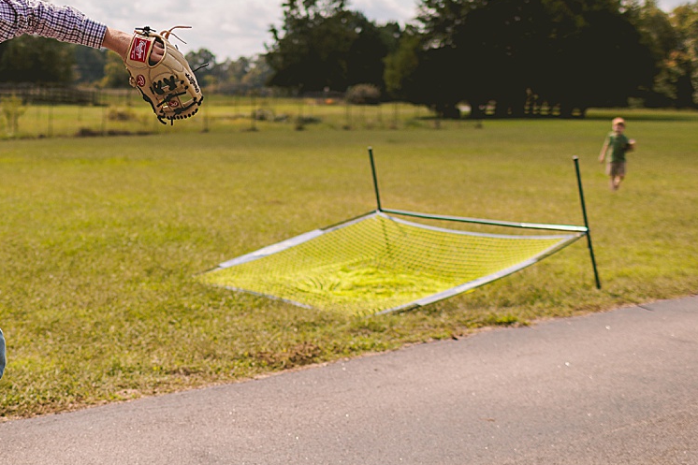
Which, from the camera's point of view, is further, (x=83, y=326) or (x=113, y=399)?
(x=83, y=326)

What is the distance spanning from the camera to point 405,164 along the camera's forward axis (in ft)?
82.7

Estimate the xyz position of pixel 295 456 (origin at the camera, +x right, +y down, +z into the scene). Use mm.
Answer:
(-278, 1124, 4296)

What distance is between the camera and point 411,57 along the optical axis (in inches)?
2657

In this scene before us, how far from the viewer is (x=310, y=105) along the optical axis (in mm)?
57509

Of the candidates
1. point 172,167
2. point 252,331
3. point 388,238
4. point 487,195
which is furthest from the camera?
point 172,167

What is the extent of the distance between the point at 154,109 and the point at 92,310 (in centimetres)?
421

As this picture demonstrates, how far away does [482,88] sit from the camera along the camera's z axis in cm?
6625

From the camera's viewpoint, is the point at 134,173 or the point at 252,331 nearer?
the point at 252,331

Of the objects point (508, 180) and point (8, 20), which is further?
point (508, 180)

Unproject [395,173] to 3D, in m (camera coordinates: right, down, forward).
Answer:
(1.17, -1.55, 22.23)

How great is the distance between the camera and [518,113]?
69.7 metres

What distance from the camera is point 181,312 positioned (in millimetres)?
7328

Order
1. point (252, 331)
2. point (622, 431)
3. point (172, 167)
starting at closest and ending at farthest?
1. point (622, 431)
2. point (252, 331)
3. point (172, 167)

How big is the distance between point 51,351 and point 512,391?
3233mm

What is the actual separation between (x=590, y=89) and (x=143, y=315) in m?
67.3

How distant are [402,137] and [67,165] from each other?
1970cm

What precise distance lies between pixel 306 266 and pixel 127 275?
1920mm

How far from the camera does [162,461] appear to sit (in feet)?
13.5

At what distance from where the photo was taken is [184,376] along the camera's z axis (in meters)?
5.56

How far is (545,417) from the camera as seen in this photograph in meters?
5.07

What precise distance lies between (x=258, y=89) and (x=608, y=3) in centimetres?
3362

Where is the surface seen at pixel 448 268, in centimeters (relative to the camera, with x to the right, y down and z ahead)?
(100, 36, 882)
